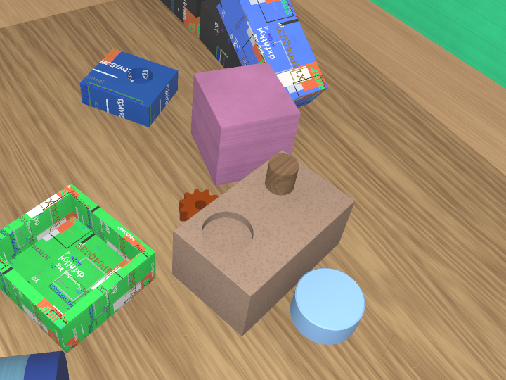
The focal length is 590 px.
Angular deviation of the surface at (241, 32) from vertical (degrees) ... 0
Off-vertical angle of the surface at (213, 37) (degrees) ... 0
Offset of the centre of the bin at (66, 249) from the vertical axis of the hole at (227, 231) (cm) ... 10.0
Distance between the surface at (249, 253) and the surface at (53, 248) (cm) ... 13.8
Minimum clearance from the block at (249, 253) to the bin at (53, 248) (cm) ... 1.1
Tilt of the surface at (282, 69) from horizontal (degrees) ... 30
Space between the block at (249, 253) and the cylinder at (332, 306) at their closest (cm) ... 0.4
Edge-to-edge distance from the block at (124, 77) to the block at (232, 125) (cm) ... 3.4
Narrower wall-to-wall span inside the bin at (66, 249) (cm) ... 6.1
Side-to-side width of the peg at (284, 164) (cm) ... 2.0
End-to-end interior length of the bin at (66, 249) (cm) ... 6.9
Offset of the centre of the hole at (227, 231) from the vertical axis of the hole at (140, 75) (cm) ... 19.6
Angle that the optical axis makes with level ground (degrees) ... 48
